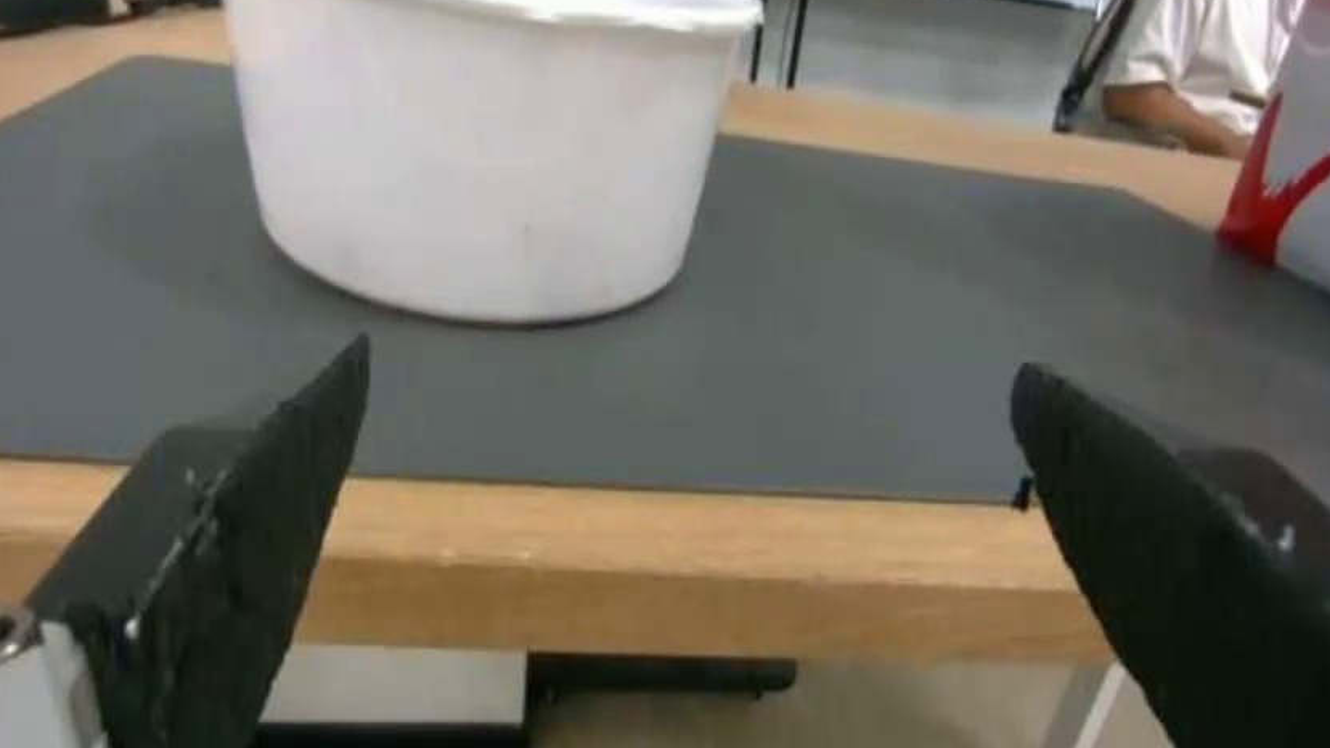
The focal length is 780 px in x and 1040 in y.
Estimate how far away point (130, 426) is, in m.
0.231
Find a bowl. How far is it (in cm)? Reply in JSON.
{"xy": [476, 137], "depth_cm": 26.2}
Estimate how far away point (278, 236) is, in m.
0.309
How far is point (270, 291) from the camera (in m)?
0.302
